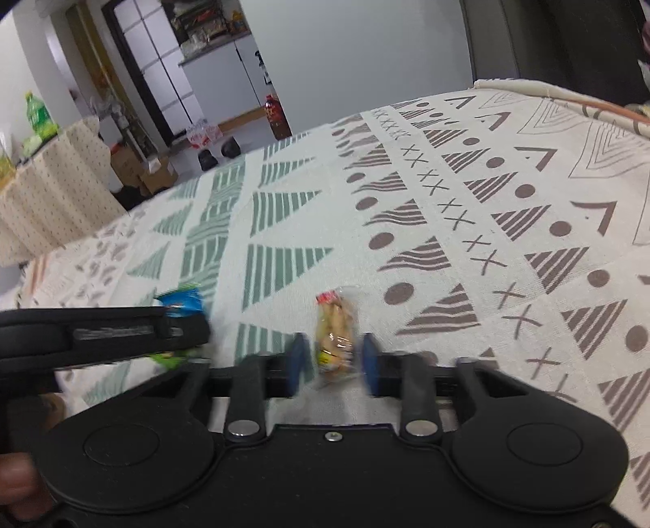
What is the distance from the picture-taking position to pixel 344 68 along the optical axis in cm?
113.6

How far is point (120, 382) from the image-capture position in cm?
18.9

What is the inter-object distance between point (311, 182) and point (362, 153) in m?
0.064

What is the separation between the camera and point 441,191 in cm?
22.6

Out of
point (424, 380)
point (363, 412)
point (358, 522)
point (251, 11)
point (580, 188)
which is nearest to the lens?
point (358, 522)

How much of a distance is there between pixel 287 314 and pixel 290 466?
0.480 ft

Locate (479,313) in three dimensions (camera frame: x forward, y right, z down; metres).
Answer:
(0.150, 0.079, 0.025)

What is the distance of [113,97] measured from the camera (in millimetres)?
2098

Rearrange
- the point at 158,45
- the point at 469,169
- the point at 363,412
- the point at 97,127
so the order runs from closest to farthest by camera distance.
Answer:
the point at 363,412
the point at 469,169
the point at 97,127
the point at 158,45

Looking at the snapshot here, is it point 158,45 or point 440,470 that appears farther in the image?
point 158,45

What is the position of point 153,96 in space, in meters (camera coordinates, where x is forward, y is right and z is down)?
(2.362, -1.861, -1.768)

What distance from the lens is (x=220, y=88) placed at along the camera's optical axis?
6.789 ft

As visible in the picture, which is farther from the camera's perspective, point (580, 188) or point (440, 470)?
point (580, 188)

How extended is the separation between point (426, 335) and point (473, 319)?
0.089ft

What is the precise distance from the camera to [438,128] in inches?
11.55

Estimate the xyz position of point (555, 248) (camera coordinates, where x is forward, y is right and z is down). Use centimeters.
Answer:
(15.5, 14.1, -1.2)

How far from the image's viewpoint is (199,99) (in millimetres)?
2103

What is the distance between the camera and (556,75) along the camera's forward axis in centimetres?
30.7

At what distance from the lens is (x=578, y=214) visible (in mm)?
162

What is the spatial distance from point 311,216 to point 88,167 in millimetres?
831

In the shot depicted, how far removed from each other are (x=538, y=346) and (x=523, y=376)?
0.74 inches

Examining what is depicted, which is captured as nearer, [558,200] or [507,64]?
[558,200]

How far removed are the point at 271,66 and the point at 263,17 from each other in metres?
0.249
